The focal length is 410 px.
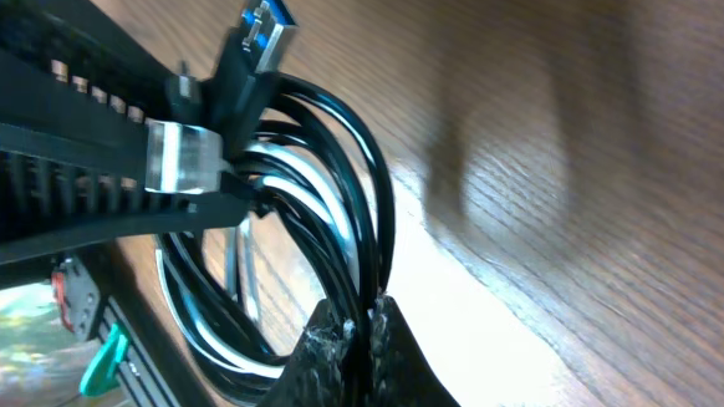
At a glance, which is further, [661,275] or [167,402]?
[167,402]

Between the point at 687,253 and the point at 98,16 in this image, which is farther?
the point at 687,253

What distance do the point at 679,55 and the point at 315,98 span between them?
0.131 metres

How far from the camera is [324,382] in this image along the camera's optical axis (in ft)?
0.217

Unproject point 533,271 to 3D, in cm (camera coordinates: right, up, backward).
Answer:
(7.2, -2.9, -17.3)

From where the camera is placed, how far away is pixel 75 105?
0.254 ft

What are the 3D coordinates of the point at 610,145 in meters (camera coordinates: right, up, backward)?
(0.094, 0.022, -0.155)

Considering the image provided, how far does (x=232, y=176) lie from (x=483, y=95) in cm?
12.3

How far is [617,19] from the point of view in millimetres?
151

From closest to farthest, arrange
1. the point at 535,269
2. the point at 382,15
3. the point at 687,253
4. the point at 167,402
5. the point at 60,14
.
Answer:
the point at 60,14, the point at 687,253, the point at 535,269, the point at 382,15, the point at 167,402

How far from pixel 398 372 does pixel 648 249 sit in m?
0.132

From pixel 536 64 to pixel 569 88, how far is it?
0.65 inches

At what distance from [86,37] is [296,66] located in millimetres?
155

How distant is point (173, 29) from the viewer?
298mm

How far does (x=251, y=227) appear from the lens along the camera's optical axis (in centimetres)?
26.3

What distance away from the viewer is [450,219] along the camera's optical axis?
7.52 inches

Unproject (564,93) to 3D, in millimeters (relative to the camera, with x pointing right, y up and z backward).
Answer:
(80, 44, -162)

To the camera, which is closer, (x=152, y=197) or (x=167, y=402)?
(x=152, y=197)

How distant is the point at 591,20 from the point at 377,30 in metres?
0.095

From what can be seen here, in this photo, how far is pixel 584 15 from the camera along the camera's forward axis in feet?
0.514

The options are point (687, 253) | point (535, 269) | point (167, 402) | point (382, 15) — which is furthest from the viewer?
point (167, 402)

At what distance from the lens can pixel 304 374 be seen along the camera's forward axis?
6.4 cm

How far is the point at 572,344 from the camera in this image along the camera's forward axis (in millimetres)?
167
